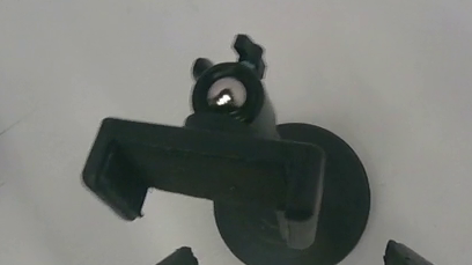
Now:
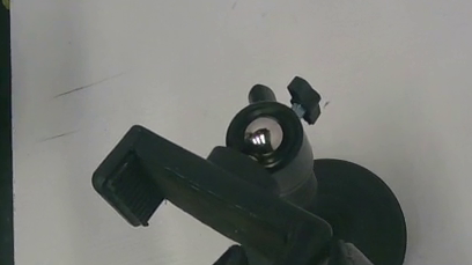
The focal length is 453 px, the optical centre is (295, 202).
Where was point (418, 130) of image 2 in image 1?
[343, 75]
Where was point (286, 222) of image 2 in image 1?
[287, 155]
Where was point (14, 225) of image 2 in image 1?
out of view
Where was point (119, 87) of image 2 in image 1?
[39, 122]
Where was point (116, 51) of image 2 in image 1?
[22, 88]
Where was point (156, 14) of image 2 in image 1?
[51, 39]
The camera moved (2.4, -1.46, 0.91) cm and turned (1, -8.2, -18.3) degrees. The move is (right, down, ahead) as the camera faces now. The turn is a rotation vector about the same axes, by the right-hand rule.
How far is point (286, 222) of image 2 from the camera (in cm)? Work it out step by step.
In image 1: (287, 155)
Lens distortion: small
With the camera's turn undone = (287, 155) rotated by (-1, 8.2, 18.3) degrees = (365, 173)
Shift in x = 365 − 286 = 79 px
Pixels from centre = 365 − 295 = 70 px
Depth = (focal length × move right − pixels from centre × move ahead) ÷ shift = (453 × 2.4 − 70 × 0.91) ÷ 79 = (1087.2 − 63.7) ÷ 79 = 1023.5 ÷ 79 = 13.0 cm
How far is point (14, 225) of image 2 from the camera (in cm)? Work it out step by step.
In image 1: out of view, so can't triangulate
Depth ≈ 36.5 cm
